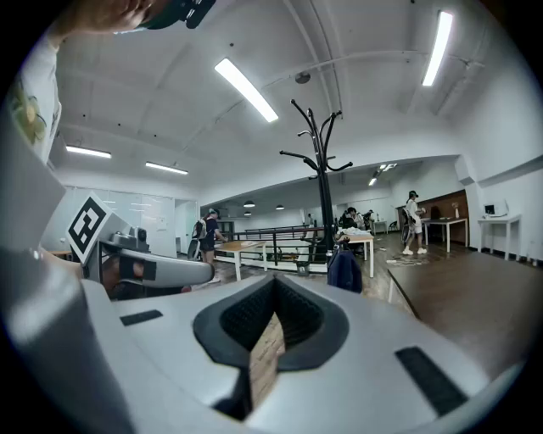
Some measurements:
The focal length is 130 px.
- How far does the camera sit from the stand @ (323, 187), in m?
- 0.542 m
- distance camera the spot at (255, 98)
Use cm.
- 138.0 cm
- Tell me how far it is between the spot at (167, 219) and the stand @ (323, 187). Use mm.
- 4994 mm
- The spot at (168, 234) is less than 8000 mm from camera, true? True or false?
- true
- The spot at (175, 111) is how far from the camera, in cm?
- 173.6 cm
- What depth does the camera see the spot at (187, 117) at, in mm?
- 1988 mm
